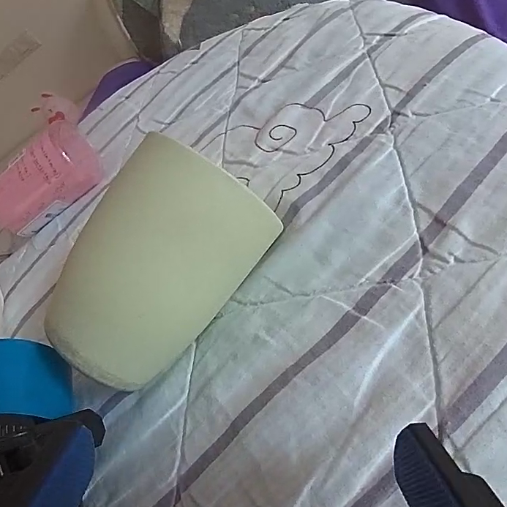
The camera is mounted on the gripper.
the pale green cup @ <175, 234> grasp width = 7.2cm
the pale green cup @ <175, 234> camera distance = 17.6cm
